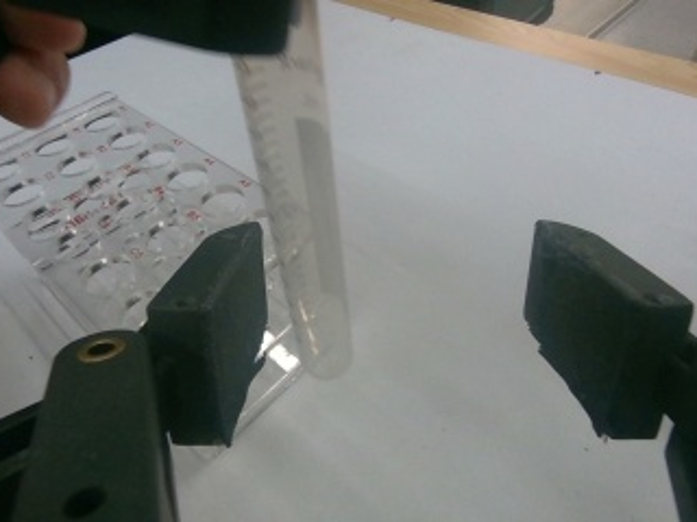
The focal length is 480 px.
The distance from the camera to point 238,325 is nine centimetres.
Along the camera's viewing axis, point 303,477 is eighteen centimetres out.
The distance of point 238,325 from point 371,72 is about thirty-four centimetres.
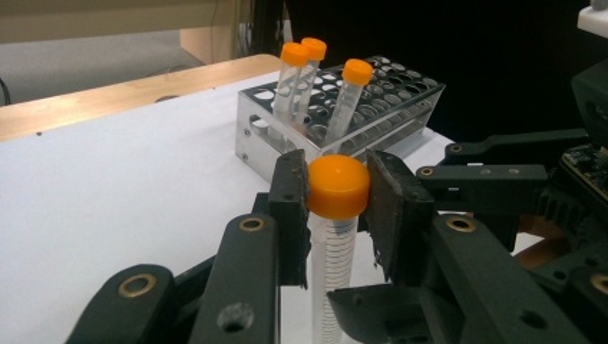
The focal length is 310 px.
The distance from the camera to point 296,106 is twenty-seven centimetres.
Along the camera's viewing axis, point 389,63 is forty-one centimetres out.
The distance of point 108,43 from point 85,218 is about two hundred twenty-seven centimetres.
